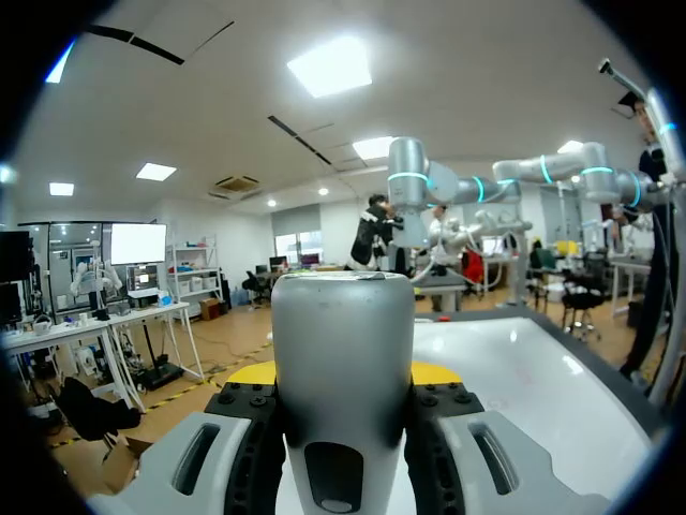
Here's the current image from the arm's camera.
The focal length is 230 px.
distance from camera to the point at (x=258, y=86): 148cm.
distance from camera to the probe at pixel (x=343, y=355): 6cm.
distance from camera to the point at (x=241, y=261): 508cm.
distance from camera to the point at (x=417, y=137): 282cm.
distance from camera to the point at (x=315, y=230): 534cm.
distance from camera to the point at (x=259, y=97): 164cm.
